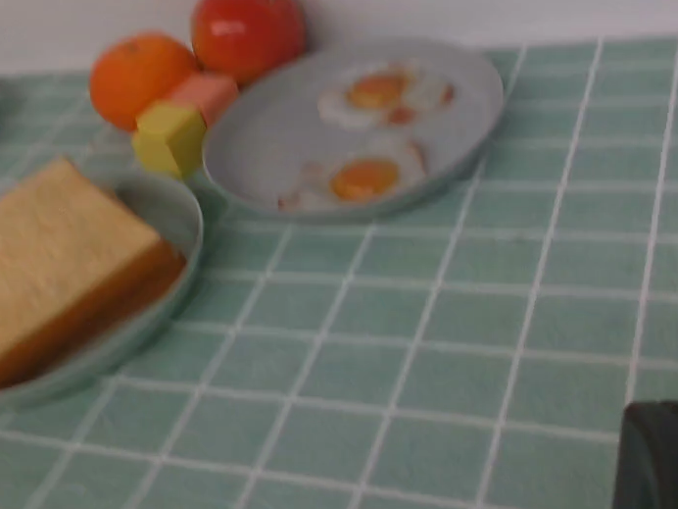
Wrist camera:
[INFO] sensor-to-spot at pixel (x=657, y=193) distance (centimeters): 45.0
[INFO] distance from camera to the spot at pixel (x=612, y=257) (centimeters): 42.3
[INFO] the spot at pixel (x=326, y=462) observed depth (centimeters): 37.3
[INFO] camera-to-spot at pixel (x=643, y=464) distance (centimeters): 9.6
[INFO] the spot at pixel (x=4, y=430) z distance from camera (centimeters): 43.7
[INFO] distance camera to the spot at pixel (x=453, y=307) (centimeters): 42.4
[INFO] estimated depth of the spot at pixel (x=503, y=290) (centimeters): 42.5
